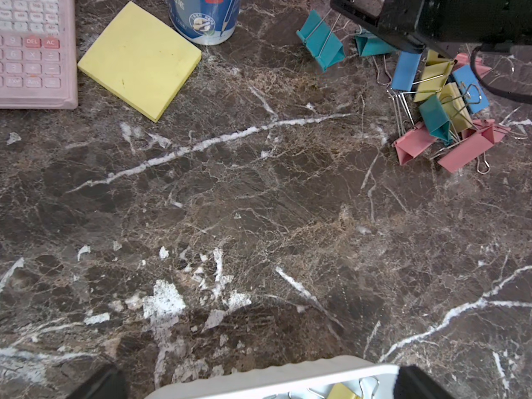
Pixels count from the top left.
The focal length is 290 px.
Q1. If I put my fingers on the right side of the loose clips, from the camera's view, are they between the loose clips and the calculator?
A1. No.

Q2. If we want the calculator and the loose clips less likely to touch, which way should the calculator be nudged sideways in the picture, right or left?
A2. Left.

